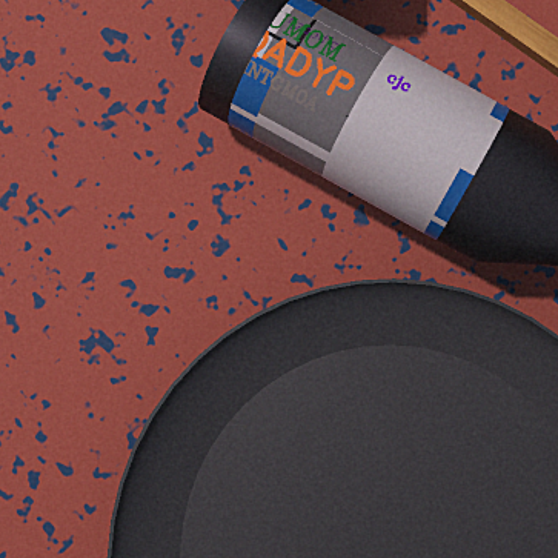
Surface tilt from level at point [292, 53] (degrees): 4
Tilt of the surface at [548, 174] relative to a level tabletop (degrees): 34
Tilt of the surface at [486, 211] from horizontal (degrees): 29
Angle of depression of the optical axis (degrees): 85
